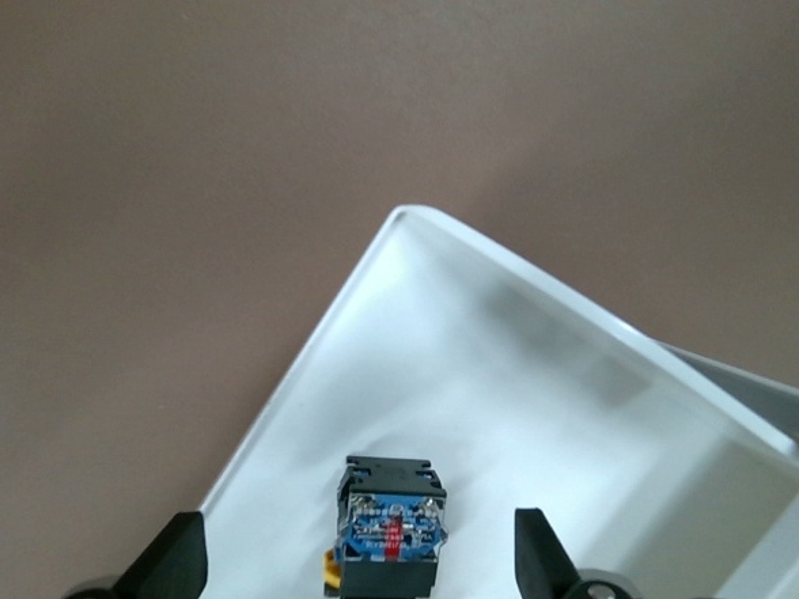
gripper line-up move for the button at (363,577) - 0.0 in to the right / 0.8 in down.
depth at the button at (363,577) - 6.6 in.
